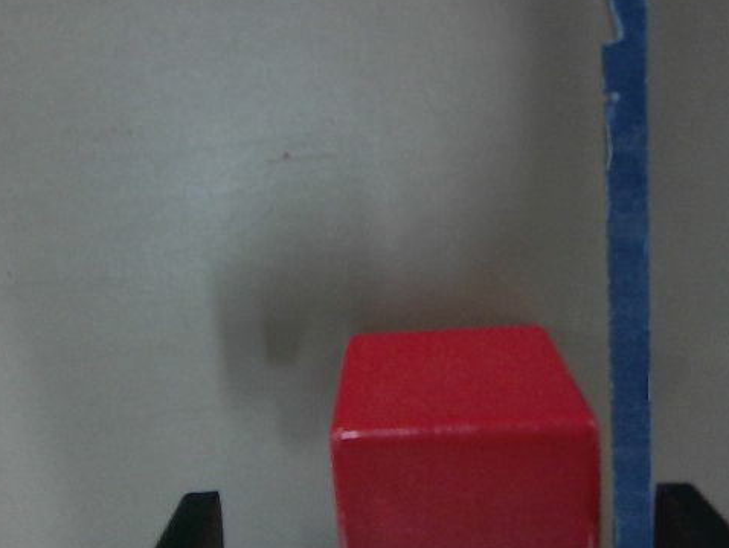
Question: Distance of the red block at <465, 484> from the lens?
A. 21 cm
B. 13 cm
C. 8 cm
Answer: B

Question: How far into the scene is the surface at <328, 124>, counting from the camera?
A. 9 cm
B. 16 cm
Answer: B

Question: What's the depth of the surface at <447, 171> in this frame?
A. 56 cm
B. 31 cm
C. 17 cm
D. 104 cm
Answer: C

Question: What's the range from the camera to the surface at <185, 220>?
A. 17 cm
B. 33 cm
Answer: A

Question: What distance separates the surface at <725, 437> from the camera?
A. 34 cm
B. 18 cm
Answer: B

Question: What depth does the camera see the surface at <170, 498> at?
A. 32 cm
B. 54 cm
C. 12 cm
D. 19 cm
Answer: D

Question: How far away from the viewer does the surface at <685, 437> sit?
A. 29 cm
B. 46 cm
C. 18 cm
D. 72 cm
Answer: C

